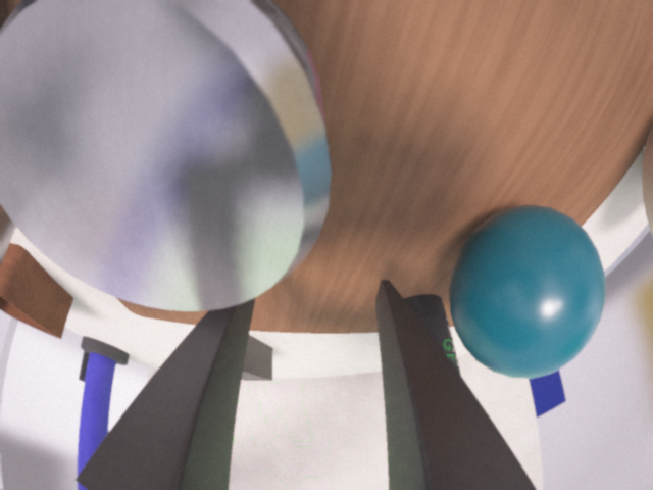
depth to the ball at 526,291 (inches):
2
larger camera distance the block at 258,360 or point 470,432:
block at 258,360
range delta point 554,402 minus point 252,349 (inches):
27
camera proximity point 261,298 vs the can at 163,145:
can at 163,145
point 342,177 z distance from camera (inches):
3
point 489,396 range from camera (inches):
13
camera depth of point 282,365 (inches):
12
